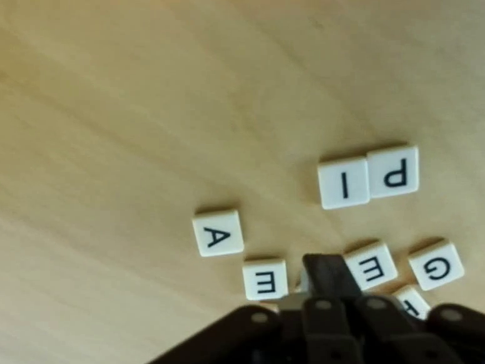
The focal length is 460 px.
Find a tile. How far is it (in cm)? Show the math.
Pixel: (218, 234)
Opposite edges: (196, 237), (242, 230)
Span in the image = √((242 − 196)² + (237 − 230)²) = 47 px
Physical span ≈ 1.9 cm
Depth = focal length × physical span ÷ span in the image = 460 × 1.9 ÷ 47 = 18.6 cm
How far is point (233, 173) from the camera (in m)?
0.18
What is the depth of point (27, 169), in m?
0.18
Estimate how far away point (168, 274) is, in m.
0.20
